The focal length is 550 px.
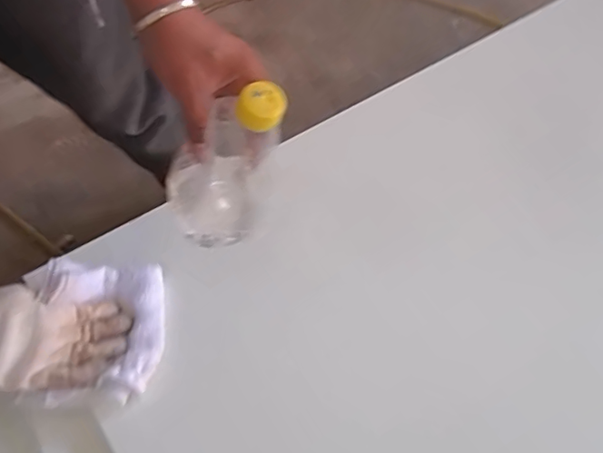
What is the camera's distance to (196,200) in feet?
1.647

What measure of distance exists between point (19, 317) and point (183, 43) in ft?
1.057

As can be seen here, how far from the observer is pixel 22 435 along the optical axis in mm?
547

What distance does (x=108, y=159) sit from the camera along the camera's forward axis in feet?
3.275

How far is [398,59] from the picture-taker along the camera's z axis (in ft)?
4.441

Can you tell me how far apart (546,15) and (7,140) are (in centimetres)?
114.8

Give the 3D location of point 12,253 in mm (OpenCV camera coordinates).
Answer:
(-516, 49, 922)

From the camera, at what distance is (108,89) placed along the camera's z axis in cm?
57.8

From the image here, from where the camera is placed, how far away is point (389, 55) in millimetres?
1365

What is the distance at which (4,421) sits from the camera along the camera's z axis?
55.2 cm

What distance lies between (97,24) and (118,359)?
348 millimetres

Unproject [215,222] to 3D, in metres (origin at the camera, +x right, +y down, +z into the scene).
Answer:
(-0.082, -0.004, 0.506)

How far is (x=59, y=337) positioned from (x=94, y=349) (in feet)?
0.125

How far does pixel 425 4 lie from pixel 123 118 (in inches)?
45.11

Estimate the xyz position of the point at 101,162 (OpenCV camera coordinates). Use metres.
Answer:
(-0.382, -0.121, 0.994)

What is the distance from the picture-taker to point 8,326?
51.3cm

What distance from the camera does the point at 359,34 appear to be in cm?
142.8

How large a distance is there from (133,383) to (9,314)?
0.142 meters
